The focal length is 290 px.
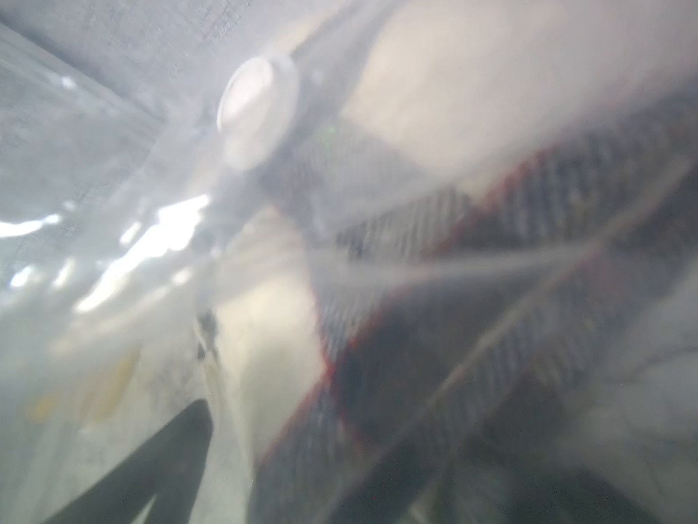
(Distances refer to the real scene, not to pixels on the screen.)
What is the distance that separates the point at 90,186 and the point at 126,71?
202 millimetres

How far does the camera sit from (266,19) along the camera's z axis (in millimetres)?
370

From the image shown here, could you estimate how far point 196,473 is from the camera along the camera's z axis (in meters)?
0.09

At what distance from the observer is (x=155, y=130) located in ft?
2.02

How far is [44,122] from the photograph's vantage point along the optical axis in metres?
0.51

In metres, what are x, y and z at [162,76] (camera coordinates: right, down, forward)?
(-0.325, -0.302, 0.518)

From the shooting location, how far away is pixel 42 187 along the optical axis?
0.50 m

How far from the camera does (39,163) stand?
502 mm

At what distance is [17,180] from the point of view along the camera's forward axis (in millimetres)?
482

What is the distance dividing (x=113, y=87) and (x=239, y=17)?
334 millimetres

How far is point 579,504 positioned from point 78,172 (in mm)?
739

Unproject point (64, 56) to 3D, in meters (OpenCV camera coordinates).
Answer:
(-0.488, -0.328, 0.512)

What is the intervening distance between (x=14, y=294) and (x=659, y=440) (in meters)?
0.73

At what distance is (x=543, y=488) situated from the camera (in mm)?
62

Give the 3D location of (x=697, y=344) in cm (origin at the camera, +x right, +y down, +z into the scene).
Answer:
(8.9, 2.0, 7.2)

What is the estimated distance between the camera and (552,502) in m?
0.06
